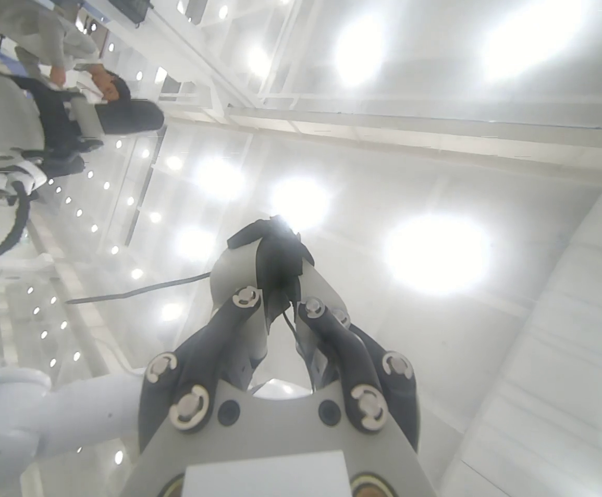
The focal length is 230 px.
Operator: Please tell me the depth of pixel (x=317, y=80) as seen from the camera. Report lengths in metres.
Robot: Depth: 5.593 m.
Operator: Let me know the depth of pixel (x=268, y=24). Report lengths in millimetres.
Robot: Roughly 5984 mm.
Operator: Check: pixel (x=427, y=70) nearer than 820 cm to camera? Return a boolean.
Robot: true
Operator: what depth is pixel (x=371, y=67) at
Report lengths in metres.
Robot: Somewhere near 5.010 m.
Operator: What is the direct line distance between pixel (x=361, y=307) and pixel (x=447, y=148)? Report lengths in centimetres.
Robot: 361.1 cm or so.
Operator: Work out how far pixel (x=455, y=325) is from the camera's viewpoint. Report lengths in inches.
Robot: Pixel (x=455, y=325) sits about 186.9 in away.
